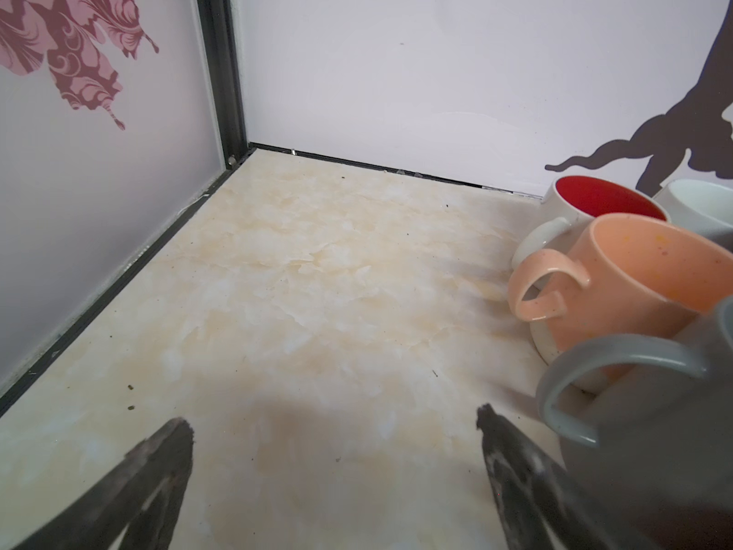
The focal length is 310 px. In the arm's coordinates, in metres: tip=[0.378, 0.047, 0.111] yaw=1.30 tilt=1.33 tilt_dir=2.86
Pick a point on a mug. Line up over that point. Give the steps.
Mug: pixel (665, 443)
Spot straight below the gripper: (319, 523)
Error right in the picture ≈ 0.146 m
Error up in the picture ≈ 0.013 m
Picture right, in the arm's axes = (cos(yaw), sin(yaw)) = (cos(1.30), sin(1.30)) = (0.267, 0.964)
Picture up, in the arm's axes = (-sin(yaw), cos(yaw)) = (-0.964, 0.267)
Move = error right × picture right + error up × picture up = 0.146 × (0.267, 0.964) + 0.013 × (-0.964, 0.267) = (0.026, 0.144) m
Goal = tip + move = (0.378, 0.047) + (0.026, 0.144) = (0.404, 0.191) m
Distance to move = √(0.026² + 0.144²) = 0.146 m
Lined up before moving (within 0.02 m)? 0.146 ≥ 0.02, so no
